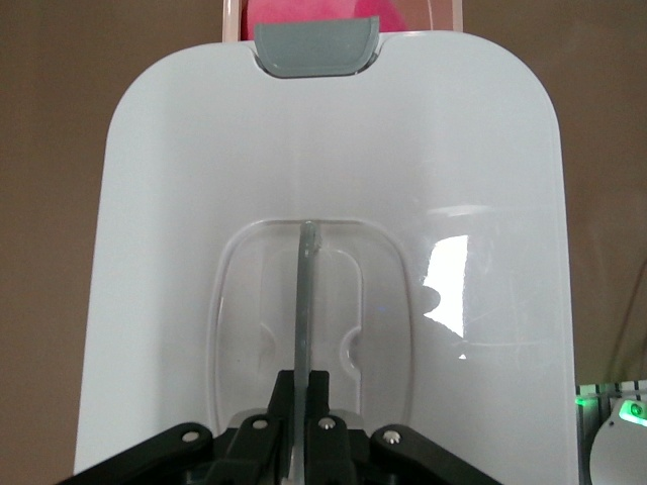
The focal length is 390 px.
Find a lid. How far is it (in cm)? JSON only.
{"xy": [325, 151], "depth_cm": 18.7}
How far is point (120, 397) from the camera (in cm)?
17.0
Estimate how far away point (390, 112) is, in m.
0.182
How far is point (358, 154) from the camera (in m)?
0.184
